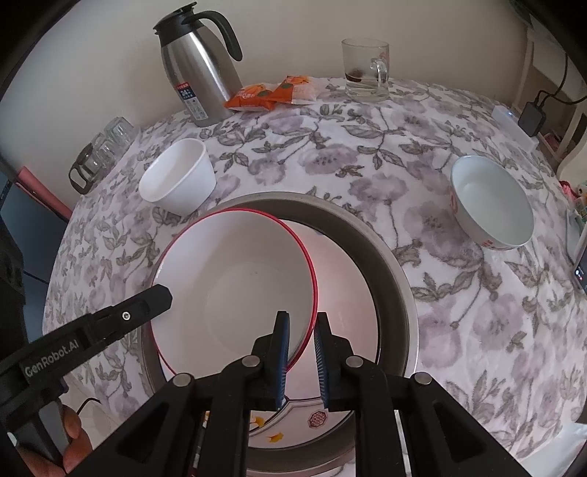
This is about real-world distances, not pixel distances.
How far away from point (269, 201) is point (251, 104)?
28.5 cm

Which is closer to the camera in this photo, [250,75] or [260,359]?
[260,359]

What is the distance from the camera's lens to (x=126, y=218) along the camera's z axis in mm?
327

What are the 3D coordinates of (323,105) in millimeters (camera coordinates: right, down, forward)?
(44, -262, 320)

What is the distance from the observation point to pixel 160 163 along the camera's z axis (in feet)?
0.909

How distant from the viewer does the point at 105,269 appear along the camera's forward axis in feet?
0.971

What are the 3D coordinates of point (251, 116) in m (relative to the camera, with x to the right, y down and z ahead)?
(-0.086, -0.265, 0.355)

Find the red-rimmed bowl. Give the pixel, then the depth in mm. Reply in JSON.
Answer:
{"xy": [235, 279], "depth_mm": 175}

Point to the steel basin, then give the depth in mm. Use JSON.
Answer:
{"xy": [389, 257], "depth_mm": 147}

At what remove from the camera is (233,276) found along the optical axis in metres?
0.175

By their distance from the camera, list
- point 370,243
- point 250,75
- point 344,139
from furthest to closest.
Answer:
point 250,75, point 344,139, point 370,243

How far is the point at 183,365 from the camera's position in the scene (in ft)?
0.404

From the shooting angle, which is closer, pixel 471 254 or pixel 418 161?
pixel 471 254

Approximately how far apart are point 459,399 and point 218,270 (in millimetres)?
251

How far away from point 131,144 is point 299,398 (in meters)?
0.704

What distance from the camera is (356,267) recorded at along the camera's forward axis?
0.498ft

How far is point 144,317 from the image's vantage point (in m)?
0.113

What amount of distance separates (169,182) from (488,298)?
17.89 inches

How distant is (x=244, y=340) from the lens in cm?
15.9
